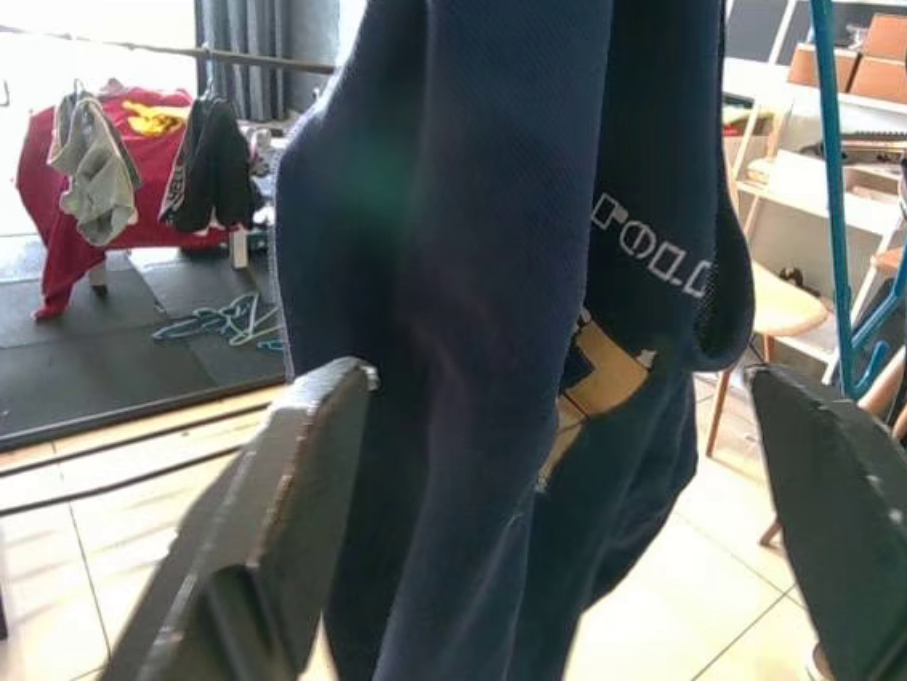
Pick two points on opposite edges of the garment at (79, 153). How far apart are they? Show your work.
Actual size: about 19.7 cm
Edges: (57, 108), (120, 233)
Size in pixels = sqrt((120 - 57)^2 + (233 - 108)^2) = 140 px
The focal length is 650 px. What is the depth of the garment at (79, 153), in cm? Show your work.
Distance = focal length * actual size / size in pixels = 650 * 19.7 / 140 = 91.5 cm
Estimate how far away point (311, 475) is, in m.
0.077
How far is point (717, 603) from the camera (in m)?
1.232
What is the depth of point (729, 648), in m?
1.153
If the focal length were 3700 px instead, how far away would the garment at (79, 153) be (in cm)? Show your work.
Distance = focal length * actual size / size in pixels = 3700 * 19.7 / 140 = 520.6 cm
